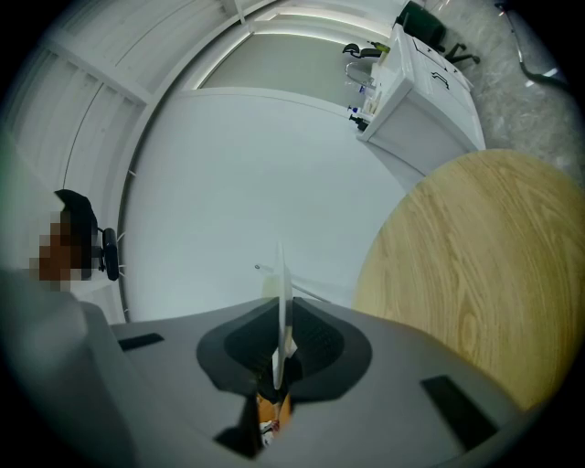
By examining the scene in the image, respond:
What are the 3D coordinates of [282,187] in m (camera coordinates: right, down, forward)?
(-0.047, -0.264, 0.825)

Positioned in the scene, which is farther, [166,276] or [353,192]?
[166,276]

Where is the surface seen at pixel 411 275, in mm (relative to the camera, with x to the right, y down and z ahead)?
(270, 100, 244)

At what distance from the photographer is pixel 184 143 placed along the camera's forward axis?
85.0cm

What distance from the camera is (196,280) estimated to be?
905 mm

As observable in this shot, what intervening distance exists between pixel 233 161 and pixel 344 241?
34.94 inches

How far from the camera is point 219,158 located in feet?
2.75

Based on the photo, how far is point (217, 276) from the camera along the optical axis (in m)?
0.89

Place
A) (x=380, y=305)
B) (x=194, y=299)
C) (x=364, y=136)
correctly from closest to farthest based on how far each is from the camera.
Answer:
1. (x=380, y=305)
2. (x=364, y=136)
3. (x=194, y=299)

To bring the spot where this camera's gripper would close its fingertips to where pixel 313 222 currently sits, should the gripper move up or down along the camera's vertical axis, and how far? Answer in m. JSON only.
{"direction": "up", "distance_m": 0.104}

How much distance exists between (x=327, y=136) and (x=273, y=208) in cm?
59.1

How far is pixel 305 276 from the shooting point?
0.85 meters

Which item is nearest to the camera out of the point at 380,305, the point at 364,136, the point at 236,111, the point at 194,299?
the point at 380,305

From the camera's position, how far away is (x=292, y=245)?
2.767ft

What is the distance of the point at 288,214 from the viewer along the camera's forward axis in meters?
0.83

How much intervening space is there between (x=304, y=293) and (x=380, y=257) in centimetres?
58.0

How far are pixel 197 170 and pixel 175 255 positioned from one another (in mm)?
681

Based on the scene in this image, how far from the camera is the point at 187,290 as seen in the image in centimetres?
91.8

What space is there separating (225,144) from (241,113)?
27.6 centimetres

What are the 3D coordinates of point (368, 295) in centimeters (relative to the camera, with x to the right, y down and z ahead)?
(24.2, 20.1, 37.4)

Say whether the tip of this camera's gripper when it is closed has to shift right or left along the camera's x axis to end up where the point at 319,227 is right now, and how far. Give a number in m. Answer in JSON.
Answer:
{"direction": "right", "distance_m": 0.181}

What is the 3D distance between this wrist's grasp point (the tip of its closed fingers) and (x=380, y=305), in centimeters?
34.5

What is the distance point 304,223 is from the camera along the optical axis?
83.1 centimetres

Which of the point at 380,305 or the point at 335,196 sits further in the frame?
the point at 335,196

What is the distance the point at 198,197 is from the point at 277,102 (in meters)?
0.89

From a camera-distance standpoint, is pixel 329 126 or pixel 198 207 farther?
pixel 198 207

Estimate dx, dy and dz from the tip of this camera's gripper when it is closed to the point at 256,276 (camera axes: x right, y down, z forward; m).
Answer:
(-0.217, 0.245, 0.764)
